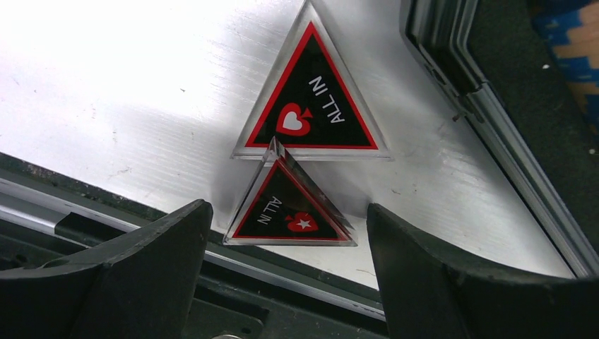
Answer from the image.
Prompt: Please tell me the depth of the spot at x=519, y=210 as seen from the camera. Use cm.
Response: 14.4 cm

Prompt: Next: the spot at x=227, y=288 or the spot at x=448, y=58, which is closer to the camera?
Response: The spot at x=448, y=58

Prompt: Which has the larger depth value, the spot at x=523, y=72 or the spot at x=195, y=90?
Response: The spot at x=195, y=90

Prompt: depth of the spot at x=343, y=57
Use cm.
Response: 11.8 cm

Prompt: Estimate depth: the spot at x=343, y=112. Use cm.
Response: 12.6 cm

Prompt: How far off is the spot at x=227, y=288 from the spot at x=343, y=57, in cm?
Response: 15.0 cm

